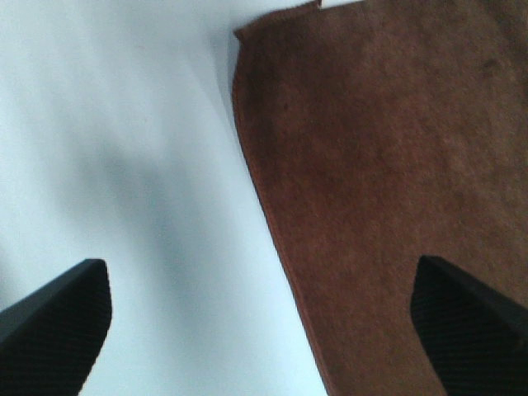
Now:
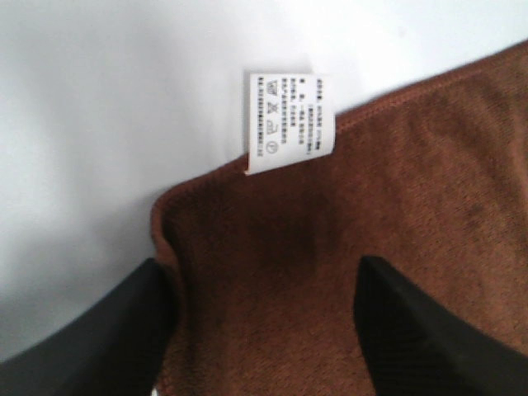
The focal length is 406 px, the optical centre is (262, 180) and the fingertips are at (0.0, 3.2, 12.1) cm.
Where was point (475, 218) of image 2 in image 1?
[490, 69]
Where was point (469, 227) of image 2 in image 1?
[484, 76]
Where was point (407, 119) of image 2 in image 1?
out of view
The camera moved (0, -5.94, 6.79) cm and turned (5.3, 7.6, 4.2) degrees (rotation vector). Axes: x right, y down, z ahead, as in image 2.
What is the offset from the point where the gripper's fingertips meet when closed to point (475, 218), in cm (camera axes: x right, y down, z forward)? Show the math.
In image 1: (490, 69)
Lens distortion: small
Corrected for the turn = (490, 69) rotated by (-5.3, -7.6, -4.2) degrees = (413, 101)
Disparity in y = 101 − 218 = -117 px
Pixels from centre = 101 − 180 = -79 px
Depth = (focal length × move down − pixels from centre × move ahead) ÷ disparity = (406 × (-5.94) − (-79) × 6.79) ÷ (-117) = (-2411.64 − (-536.41)) ÷ (-117) = -1875.23 ÷ (-117) = 16.0 cm
Right of the camera = (x − centre x) × depth ÷ focal length = (475 − 262) × 16.0 ÷ 406 = 8.4 cm
Down from the camera = (y − centre y) × depth ÷ focal length = (218 − 180) × 16.0 ÷ 406 = 1.5 cm
Offset = (right, down, depth) − fingertips = (8.4, 1.5, 16.0) − (0.0, 3.2, 12.1) = (8.4, -1.7, 3.9) cm
Between the fingers? no
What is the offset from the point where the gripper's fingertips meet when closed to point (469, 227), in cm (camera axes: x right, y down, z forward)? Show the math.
In image 1: (484, 76)
Lens distortion: small
Corrected for the turn = (484, 76) rotated by (-5.3, -7.6, -4.2) degrees = (409, 107)
Disparity in y = 107 − 227 = -120 px
Pixels from centre = 107 − 180 = -73 px
Depth = (focal length × move down − pixels from centre × move ahead) ÷ disparity = (406 × (-5.94) − (-73) × 6.79) ÷ (-120) = (-2411.64 − (-495.67)) ÷ (-120) = -1915.97 ÷ (-120) = 16.0 cm
Right of the camera = (x − centre x) × depth ÷ focal length = (469 − 262) × 16.0 ÷ 406 = 8.2 cm
Down from the camera = (y − centre y) × depth ÷ focal length = (227 − 180) × 16.0 ÷ 406 = 1.9 cm
Offset = (right, down, depth) − fingertips = (8.2, 1.9, 16.0) − (0.0, 3.2, 12.1) = (8.2, -1.3, 3.9) cm
Between the fingers? no
